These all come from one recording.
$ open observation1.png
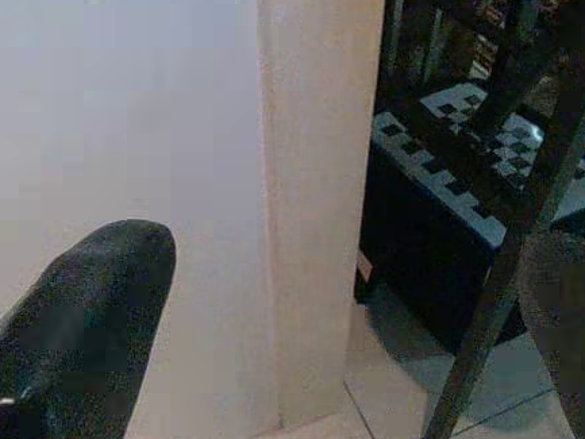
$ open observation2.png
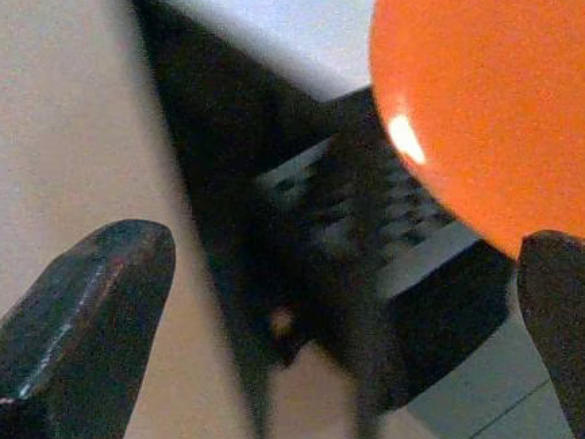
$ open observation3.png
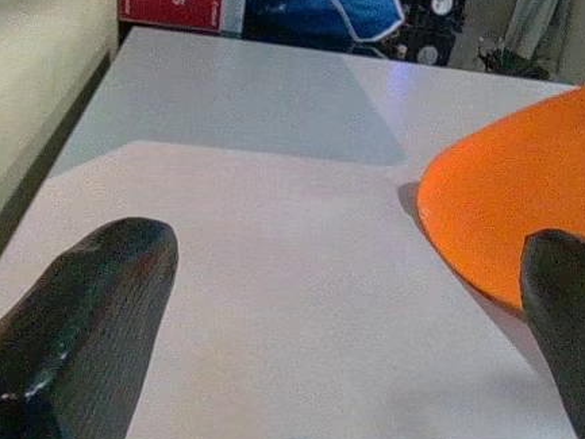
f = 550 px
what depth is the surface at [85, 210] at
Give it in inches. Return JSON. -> {"value_in": 14.5}
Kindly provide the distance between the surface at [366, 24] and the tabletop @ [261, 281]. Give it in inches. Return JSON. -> {"value_in": 28.1}
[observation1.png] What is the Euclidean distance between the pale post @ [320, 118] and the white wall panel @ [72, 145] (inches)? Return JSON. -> {"value_in": 7.7}
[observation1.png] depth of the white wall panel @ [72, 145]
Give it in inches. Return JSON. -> {"value_in": 15.9}
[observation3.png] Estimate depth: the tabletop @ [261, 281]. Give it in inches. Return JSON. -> {"value_in": 13.0}
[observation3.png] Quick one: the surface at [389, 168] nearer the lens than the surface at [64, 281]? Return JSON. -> {"value": false}
